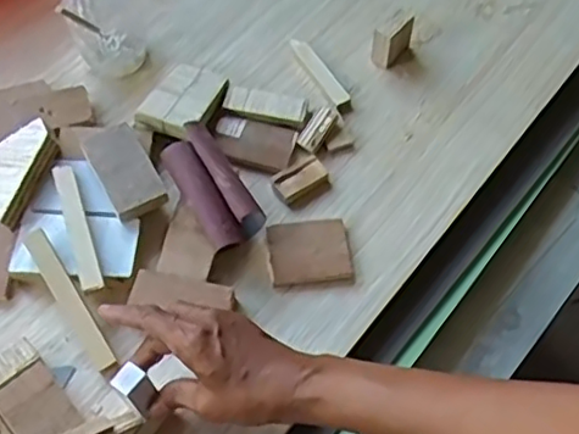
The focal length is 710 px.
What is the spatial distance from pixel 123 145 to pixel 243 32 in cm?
18.2

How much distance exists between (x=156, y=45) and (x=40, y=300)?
0.258m

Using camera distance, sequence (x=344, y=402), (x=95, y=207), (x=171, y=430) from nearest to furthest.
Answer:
(x=344, y=402)
(x=171, y=430)
(x=95, y=207)

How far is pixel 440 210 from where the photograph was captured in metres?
0.583

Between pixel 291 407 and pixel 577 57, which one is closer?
pixel 291 407

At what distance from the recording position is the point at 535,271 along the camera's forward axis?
62.9 cm

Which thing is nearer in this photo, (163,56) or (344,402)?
(344,402)

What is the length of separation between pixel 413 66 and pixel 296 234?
216 mm

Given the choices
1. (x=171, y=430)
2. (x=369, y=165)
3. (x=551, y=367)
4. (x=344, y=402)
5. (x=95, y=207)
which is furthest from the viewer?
(x=551, y=367)

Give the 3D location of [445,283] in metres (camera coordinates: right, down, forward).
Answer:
(0.131, 0.056, 0.600)

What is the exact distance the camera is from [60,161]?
0.566 meters

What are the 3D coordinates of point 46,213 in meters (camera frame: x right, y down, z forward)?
(-0.187, -0.002, 0.547)

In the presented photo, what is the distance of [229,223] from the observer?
530 millimetres

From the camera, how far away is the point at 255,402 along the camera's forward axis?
42.4 cm

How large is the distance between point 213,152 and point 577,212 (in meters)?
0.342

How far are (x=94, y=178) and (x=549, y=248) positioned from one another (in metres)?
0.400

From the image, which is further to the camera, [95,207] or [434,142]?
[434,142]

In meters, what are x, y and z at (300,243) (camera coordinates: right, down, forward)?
(0.009, 0.021, 0.556)

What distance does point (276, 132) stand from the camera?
61.2 centimetres

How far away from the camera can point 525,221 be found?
2.101 ft

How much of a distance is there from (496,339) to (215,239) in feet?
0.831

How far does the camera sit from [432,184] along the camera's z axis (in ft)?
1.957

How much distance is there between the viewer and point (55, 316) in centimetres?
52.5
